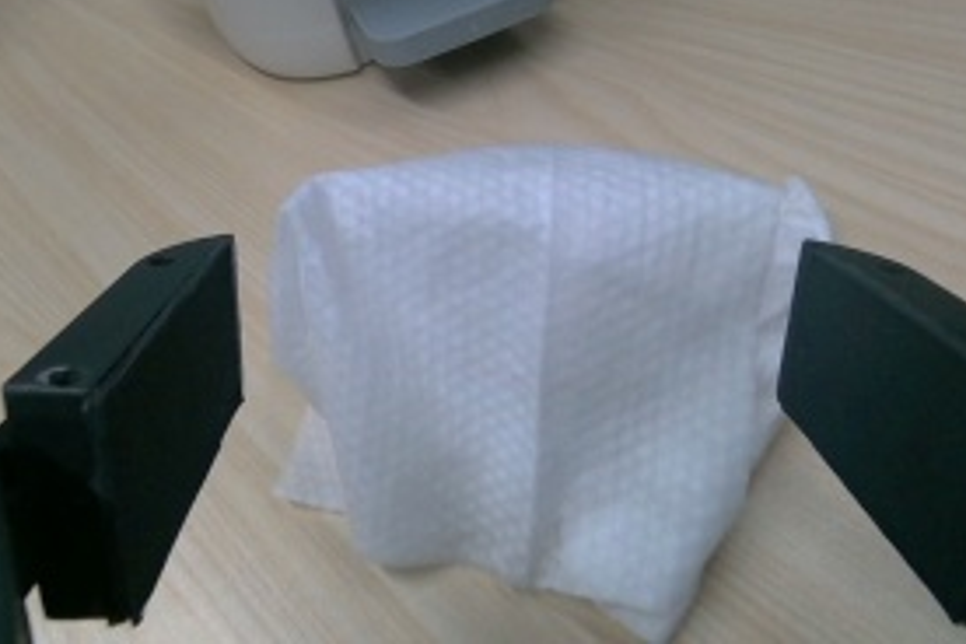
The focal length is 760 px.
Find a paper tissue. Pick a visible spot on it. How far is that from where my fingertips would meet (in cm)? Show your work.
Where the fingertips would meet: at (496, 283), depth: about 11.2 cm
Paper tissue: at (533, 295), depth: about 14.6 cm
Ahead = object depth - fingertip depth = 14.6 - 11.2 = 3.4 cm
Right of the fingertips: about 1.0 cm
Down from the fingertips: about 0.5 cm
Distance = sqrt(ahead^2 + right^2 + down^2) = sqrt(3.4^2 + 1.0^2 + 0.5^2) = 3.6 cm
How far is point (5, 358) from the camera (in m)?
0.222
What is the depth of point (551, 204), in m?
0.147
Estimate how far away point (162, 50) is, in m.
0.334
